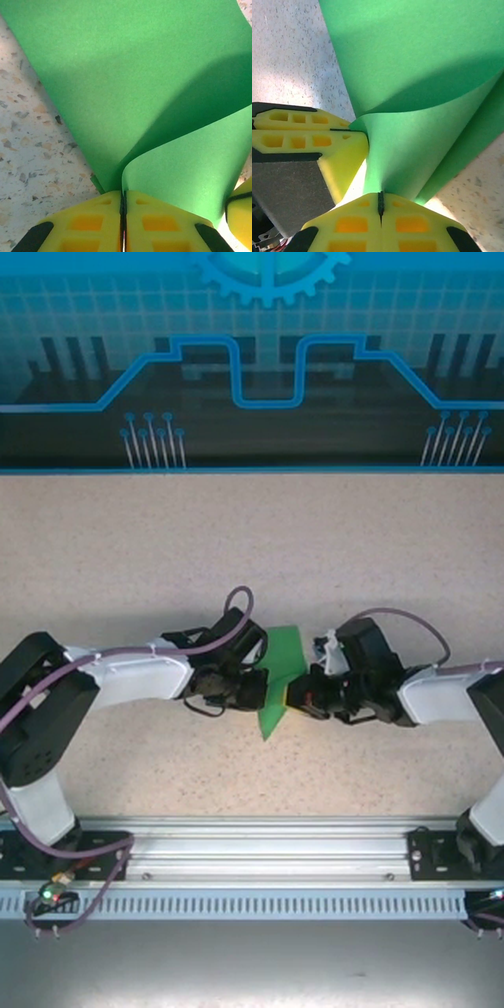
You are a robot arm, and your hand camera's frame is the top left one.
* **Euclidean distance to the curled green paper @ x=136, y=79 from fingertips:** 5cm
